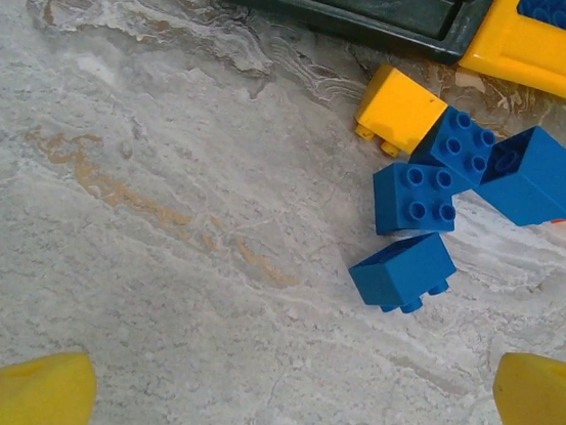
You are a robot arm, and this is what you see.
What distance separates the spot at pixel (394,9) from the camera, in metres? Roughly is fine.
Roughly 0.18 m

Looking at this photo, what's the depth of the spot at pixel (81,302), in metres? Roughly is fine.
Roughly 0.15 m

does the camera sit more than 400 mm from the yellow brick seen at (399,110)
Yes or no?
No

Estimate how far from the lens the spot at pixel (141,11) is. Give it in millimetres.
Roughly 184 mm

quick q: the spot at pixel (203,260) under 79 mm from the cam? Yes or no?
No

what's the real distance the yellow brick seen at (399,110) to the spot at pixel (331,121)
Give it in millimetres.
Roughly 34 mm

